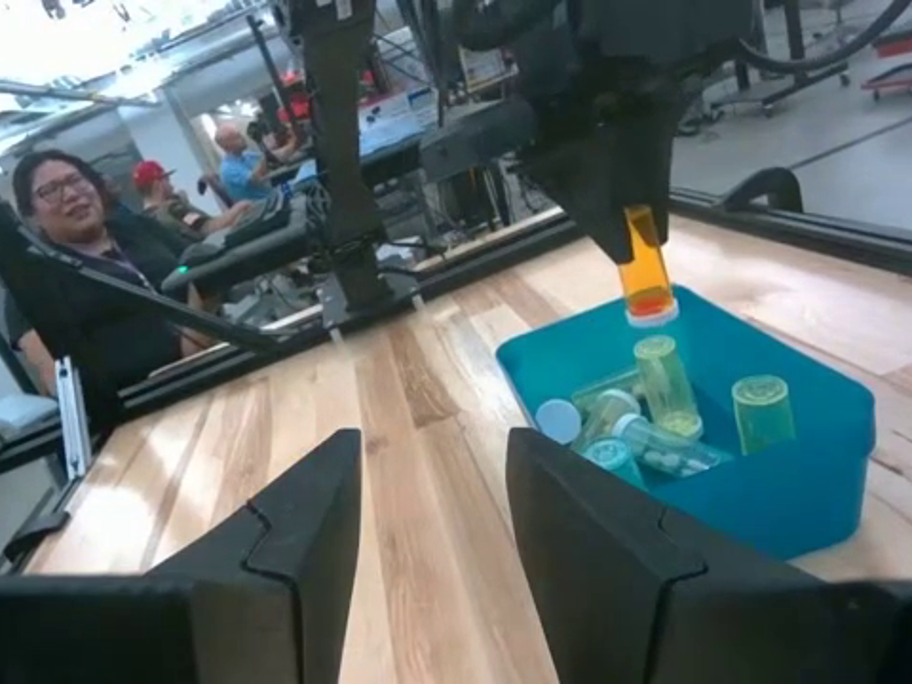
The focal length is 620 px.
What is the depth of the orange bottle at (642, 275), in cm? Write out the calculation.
True span ≈ 6.3 cm
Edges: (625, 212), (656, 324)
Span in the image = sqrt((656 - 625)^2 + (324 - 212)^2) = 116 px
Depth = focal length * true span / span in the image = 620 * 6.3 / 116 = 33.7 cm
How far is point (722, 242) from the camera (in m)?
0.59
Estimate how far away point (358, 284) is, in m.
0.74
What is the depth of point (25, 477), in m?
0.75
